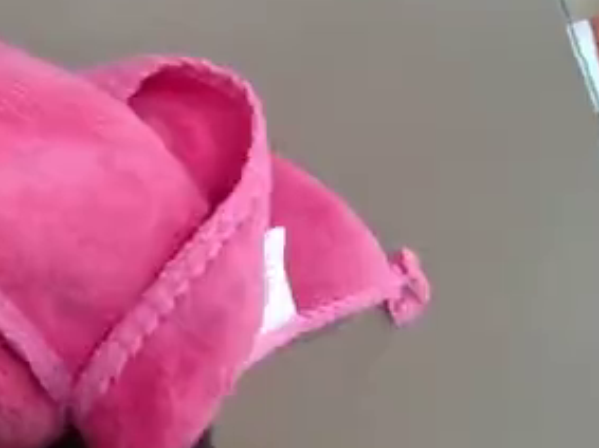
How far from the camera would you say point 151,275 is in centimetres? 14.2
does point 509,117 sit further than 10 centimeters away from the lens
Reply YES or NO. YES.
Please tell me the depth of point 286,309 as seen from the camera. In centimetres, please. 22.9
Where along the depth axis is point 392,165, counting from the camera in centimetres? 28.2
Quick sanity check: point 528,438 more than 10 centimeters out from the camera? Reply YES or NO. YES.
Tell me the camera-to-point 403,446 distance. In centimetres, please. 26.8
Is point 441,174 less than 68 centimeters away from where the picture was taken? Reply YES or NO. YES.
